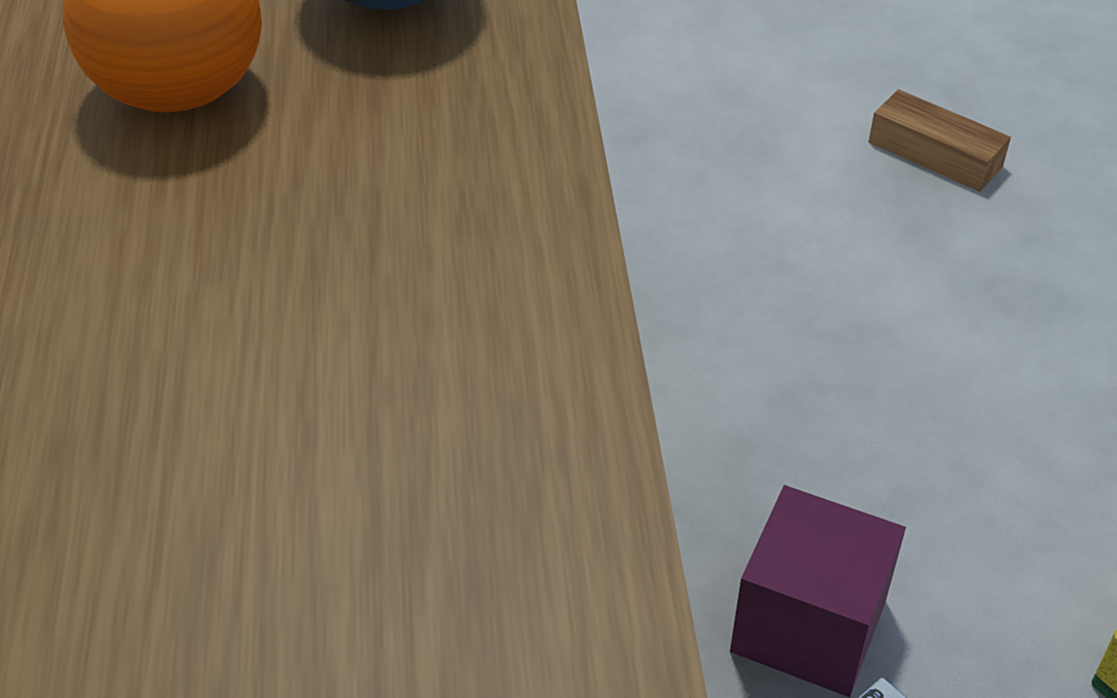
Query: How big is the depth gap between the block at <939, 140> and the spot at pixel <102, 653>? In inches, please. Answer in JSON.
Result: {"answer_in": 17.0}
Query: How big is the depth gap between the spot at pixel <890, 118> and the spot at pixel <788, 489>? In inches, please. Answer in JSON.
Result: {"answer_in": 8.2}
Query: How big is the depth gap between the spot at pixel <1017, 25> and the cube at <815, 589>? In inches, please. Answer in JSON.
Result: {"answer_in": 13.2}
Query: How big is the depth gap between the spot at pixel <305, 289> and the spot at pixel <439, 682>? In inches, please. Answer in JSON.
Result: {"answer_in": 3.6}
